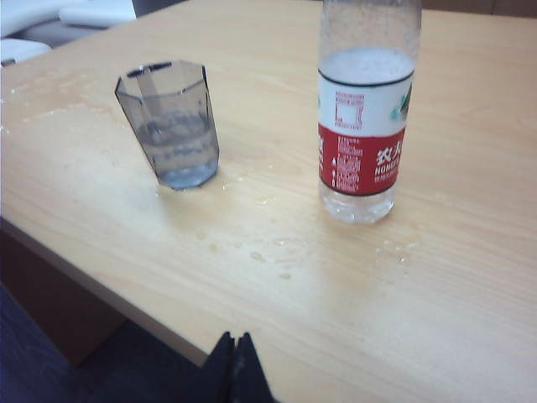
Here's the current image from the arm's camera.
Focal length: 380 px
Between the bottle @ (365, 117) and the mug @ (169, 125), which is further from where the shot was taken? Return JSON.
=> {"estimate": "mug"}
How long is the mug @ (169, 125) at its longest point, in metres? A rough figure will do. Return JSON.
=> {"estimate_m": 0.12}
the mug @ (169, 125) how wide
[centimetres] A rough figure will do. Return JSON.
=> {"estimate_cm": 7}
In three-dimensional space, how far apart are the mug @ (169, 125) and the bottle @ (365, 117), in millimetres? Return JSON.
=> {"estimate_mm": 171}
